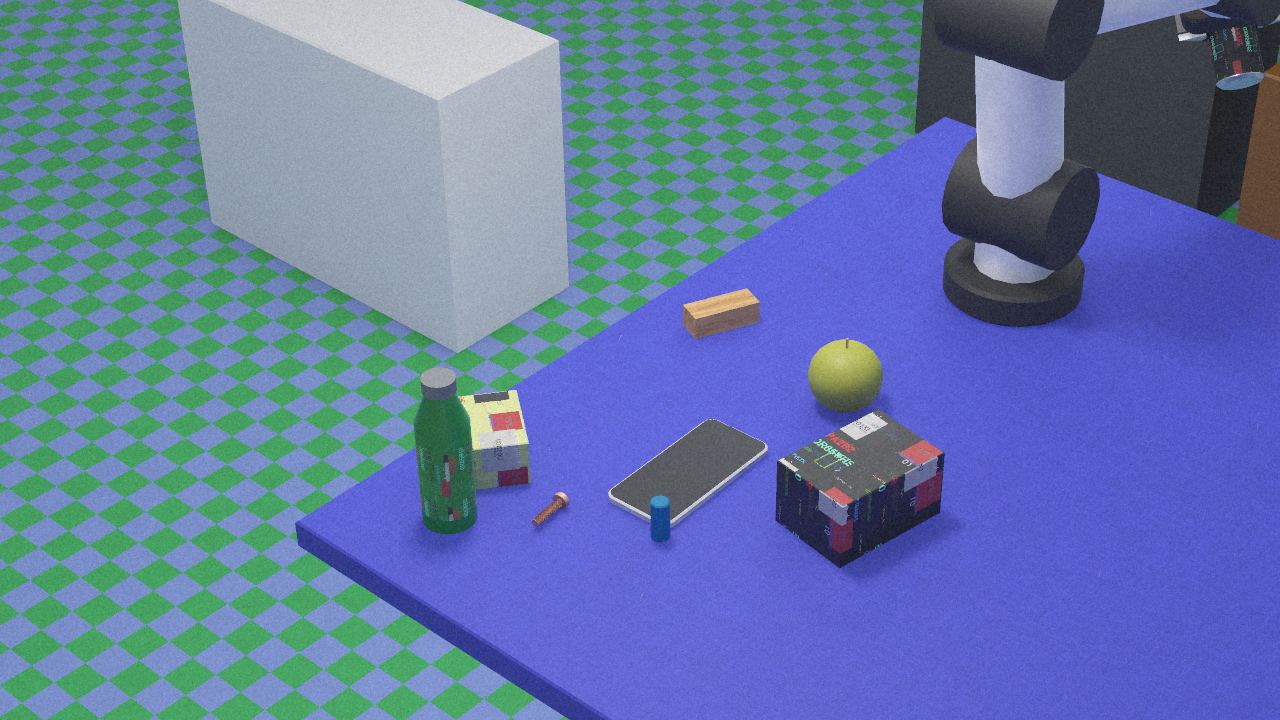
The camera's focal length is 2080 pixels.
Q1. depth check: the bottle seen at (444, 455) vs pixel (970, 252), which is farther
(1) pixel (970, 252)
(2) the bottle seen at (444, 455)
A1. 1

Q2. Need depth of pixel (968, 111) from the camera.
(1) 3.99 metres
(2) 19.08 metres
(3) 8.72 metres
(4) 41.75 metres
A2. 1

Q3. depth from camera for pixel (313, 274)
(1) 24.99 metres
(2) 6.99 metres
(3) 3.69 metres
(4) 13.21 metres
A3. 3

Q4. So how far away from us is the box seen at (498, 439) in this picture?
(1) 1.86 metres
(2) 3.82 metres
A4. 1

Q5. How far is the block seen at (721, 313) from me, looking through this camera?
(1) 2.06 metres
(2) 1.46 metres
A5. 1

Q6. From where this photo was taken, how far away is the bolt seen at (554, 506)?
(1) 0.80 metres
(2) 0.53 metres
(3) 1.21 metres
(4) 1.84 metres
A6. 4

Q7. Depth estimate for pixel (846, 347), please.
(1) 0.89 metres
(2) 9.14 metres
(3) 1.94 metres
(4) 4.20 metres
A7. 3

